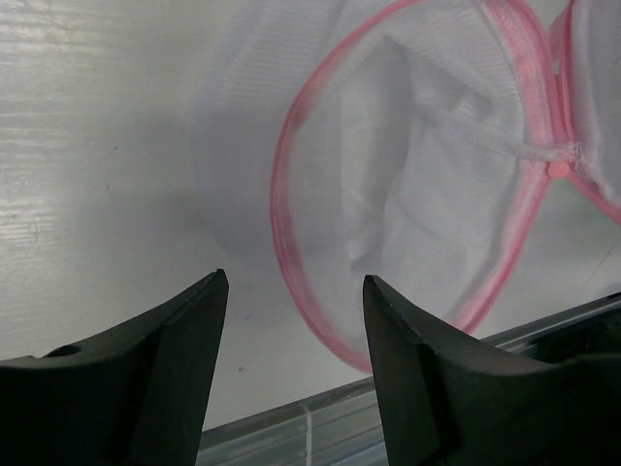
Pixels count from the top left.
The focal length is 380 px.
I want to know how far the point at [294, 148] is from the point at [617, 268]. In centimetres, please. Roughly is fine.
49 centimetres
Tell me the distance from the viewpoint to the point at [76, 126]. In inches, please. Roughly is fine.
7 inches
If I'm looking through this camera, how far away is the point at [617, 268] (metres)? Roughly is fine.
0.49 metres
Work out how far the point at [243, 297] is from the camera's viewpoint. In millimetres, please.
255 millimetres
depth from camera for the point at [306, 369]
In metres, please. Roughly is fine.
0.30 metres
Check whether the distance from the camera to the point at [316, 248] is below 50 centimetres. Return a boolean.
true
